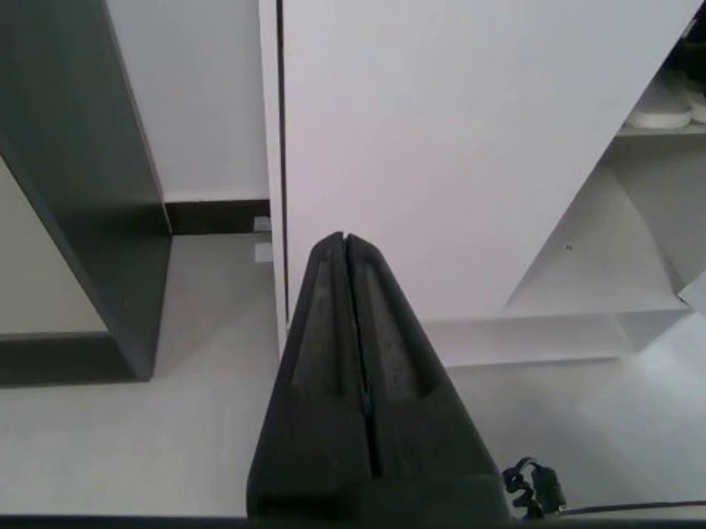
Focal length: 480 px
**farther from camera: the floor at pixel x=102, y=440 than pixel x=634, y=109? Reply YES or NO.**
YES

